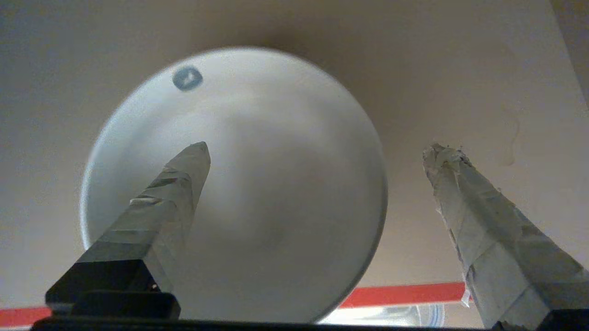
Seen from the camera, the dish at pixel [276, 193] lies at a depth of 6.3 inches.
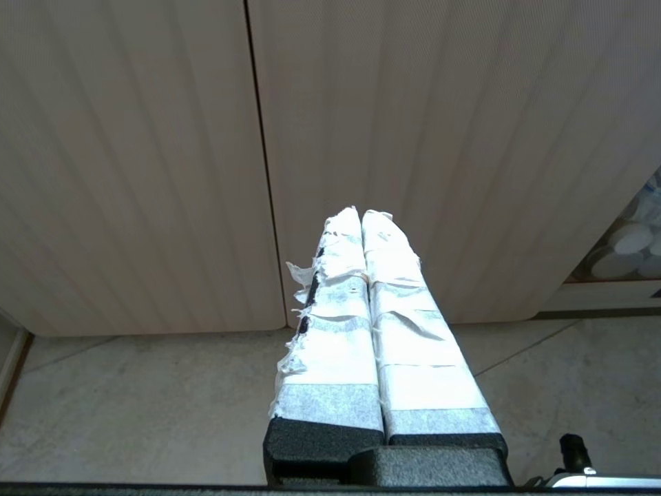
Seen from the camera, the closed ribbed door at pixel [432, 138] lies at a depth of 17.1 inches.
